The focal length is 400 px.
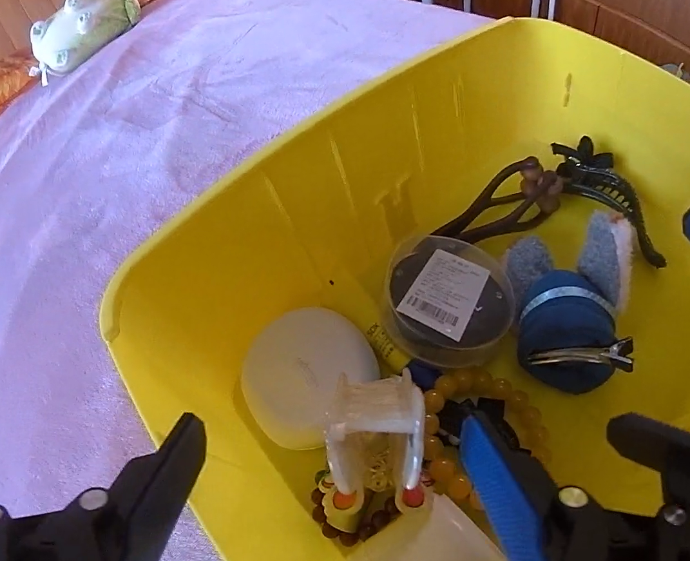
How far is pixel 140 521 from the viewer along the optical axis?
6.2cm

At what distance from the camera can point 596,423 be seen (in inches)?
6.95

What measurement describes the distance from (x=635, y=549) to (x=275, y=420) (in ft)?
0.580

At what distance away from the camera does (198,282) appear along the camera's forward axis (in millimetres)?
178

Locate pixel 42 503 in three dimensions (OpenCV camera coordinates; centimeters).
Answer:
(-21.4, 15.2, 18.4)

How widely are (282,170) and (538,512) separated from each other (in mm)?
168

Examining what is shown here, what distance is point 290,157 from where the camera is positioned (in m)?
0.180

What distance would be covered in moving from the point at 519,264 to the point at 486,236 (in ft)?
0.124

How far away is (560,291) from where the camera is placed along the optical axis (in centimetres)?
17.5

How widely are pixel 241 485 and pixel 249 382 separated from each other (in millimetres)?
79

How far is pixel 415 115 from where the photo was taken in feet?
0.716

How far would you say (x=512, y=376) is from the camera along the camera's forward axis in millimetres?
201

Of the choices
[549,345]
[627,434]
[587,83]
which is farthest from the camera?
[587,83]

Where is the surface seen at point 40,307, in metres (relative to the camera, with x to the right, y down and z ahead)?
(-0.281, 0.018, 0.287)

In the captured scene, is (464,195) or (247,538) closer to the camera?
(247,538)

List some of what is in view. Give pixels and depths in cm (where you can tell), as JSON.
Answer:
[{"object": "amber bead bracelet", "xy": [484, 398]}, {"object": "white oval case", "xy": [304, 372], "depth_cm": 20.5}, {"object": "yellow bin", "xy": [323, 153], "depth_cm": 19.2}]

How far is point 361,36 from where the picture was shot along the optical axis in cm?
46.2

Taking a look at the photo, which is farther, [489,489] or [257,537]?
[257,537]
